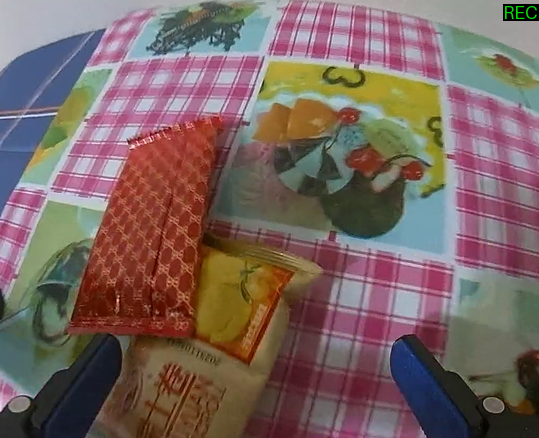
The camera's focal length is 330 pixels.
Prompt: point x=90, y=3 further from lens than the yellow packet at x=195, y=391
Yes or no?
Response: Yes

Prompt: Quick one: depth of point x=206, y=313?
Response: About 10.9 cm

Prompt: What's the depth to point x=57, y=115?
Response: About 22.1 cm

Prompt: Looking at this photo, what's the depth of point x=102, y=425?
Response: About 9.1 cm

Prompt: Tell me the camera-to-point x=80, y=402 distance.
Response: About 6.8 cm

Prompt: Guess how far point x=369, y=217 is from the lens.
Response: About 14.9 cm

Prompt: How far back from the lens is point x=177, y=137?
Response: About 16.5 cm

